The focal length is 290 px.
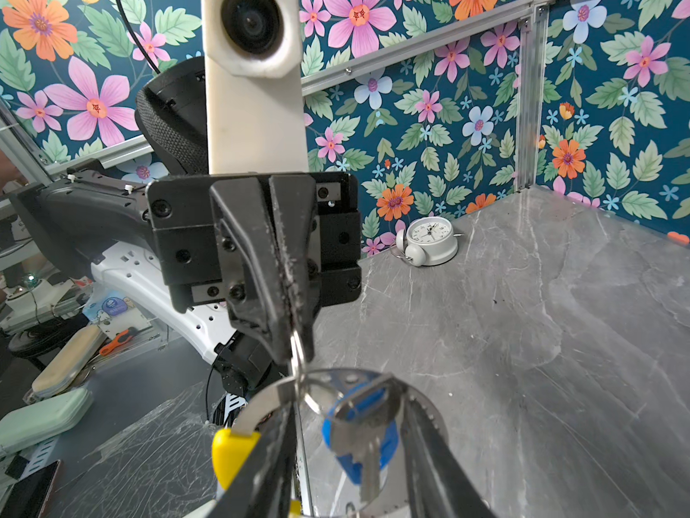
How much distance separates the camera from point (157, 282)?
15.41 inches

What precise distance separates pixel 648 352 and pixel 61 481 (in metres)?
0.907

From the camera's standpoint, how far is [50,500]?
0.475 m

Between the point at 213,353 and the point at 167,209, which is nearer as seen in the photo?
the point at 167,209

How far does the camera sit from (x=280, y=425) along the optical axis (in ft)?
0.258

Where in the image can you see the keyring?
[261,402]

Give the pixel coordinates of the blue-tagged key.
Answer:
[361,443]

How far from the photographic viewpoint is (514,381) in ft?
1.349

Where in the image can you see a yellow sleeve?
(230,450)

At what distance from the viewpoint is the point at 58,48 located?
46.8cm

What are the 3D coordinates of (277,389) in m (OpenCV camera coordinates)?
(-0.021, 0.038, 0.091)

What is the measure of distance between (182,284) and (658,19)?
2.475 feet

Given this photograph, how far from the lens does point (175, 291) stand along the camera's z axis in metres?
0.148

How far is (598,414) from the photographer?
0.355m

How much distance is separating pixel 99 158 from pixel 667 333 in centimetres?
94.6

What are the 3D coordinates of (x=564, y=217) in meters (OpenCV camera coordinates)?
(0.489, -0.087, 0.641)

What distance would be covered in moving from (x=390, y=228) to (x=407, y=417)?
73.3cm

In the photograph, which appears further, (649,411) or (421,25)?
(421,25)

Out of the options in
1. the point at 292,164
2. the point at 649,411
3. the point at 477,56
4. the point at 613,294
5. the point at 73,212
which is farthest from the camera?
the point at 477,56

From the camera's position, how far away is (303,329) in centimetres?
8.0
